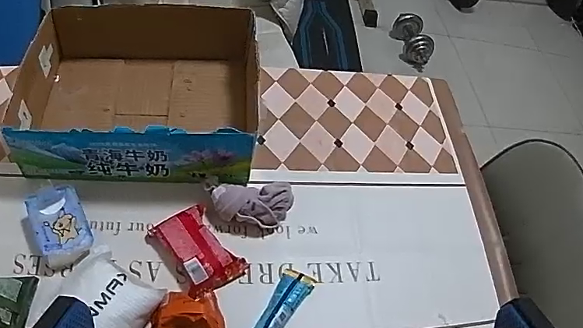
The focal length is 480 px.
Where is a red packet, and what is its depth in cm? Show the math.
Position in the image: (208, 265)
Edges: (176, 214), (222, 285)
Size in the image = sqrt((222 - 176)^2 + (285 - 214)^2) = 85 px
Physical size ≈ 10.5 cm
Depth = focal length * physical size / size in the image = 480 * 10.5 / 85 = 59.3 cm
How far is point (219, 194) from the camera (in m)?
0.59
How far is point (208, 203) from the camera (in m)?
0.61
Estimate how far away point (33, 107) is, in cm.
60.3
